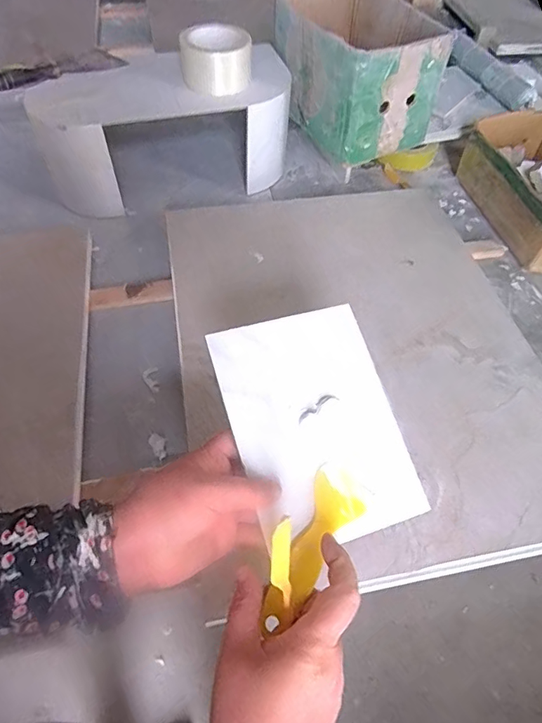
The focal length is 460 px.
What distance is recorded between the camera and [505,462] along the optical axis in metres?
0.488

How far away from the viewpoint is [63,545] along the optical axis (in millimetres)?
291

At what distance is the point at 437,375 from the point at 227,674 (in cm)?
39.0

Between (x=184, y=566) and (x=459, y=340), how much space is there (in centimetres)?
42.5

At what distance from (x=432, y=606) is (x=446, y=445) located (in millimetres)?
865

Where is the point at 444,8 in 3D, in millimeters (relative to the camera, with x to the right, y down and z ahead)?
(484, -982, 1282)

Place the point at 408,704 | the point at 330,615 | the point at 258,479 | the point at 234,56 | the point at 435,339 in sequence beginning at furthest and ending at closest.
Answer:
1. the point at 408,704
2. the point at 234,56
3. the point at 435,339
4. the point at 258,479
5. the point at 330,615

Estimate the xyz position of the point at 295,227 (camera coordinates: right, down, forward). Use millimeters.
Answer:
(36, -200, 688)

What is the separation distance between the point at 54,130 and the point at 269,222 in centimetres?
31.9

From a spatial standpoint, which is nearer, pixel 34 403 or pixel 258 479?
pixel 258 479

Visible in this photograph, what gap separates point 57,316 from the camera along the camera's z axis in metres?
0.576

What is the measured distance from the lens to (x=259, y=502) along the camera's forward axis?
1.118ft

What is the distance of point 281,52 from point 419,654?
1.314 m

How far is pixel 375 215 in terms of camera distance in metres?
0.711

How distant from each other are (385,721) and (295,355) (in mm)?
1071

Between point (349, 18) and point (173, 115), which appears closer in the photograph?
point (173, 115)

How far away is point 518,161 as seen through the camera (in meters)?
0.764

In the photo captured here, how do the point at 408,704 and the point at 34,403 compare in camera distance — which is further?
the point at 408,704

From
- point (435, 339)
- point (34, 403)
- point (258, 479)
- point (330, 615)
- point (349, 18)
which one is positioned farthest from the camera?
point (349, 18)

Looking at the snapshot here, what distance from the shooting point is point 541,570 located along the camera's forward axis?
3.918ft

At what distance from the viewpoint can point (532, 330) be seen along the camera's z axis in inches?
24.99

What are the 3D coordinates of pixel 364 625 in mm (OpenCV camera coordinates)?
(226, 635, 1122)

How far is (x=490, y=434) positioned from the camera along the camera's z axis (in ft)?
1.657
